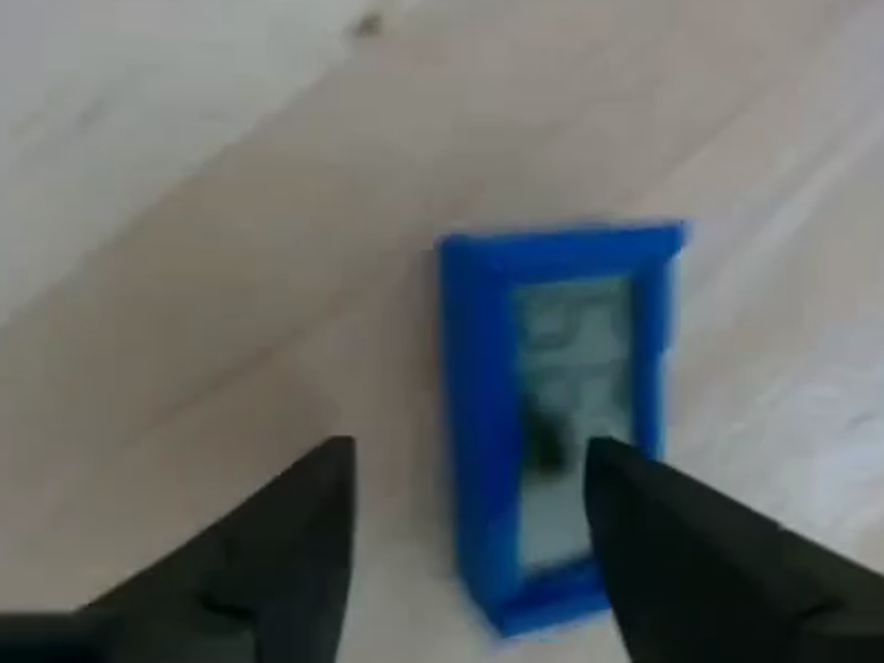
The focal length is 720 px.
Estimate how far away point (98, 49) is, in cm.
9.3
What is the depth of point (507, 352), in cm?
10.3
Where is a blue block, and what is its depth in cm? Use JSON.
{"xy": [564, 374], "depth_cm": 10.9}
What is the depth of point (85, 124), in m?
0.094
